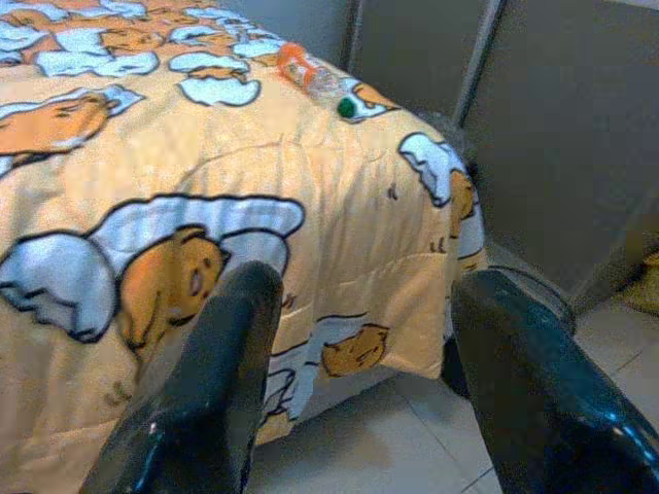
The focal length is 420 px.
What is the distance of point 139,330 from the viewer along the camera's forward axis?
412 millimetres

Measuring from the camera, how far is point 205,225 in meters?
0.44

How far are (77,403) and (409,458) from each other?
64.0 cm

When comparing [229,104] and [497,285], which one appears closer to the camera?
[497,285]

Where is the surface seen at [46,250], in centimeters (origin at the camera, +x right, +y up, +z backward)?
(-25.4, -0.3, -37.1)

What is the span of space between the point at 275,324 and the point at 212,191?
1.225ft

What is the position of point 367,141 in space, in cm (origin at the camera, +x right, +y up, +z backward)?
(4.9, 14.7, -58.6)

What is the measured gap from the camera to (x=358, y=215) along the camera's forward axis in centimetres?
54.6

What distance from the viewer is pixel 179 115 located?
20.69 inches

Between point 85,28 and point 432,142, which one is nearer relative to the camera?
point 432,142

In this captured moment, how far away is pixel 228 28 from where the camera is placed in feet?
3.15

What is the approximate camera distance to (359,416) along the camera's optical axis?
2.881 feet

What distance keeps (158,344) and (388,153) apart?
1.244 feet

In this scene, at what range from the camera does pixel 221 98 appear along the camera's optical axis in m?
0.59

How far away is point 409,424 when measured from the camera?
2.896ft

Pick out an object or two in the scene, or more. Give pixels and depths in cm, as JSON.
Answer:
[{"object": "stray bottle", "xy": [315, 80], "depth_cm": 65.7}]

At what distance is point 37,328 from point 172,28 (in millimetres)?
747

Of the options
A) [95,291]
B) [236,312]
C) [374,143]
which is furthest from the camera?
[374,143]
